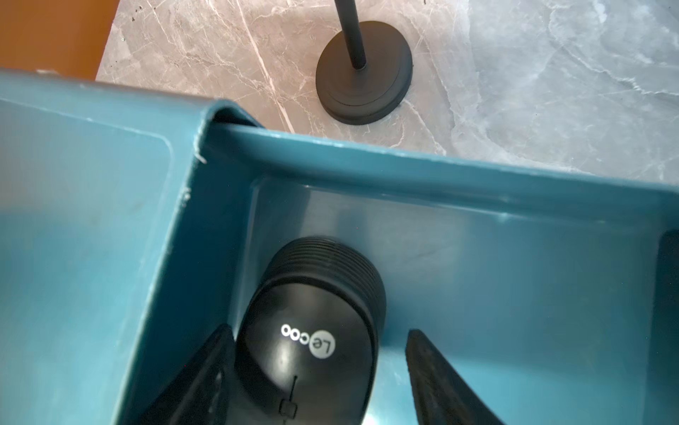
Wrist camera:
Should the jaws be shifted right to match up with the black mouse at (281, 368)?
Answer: No.
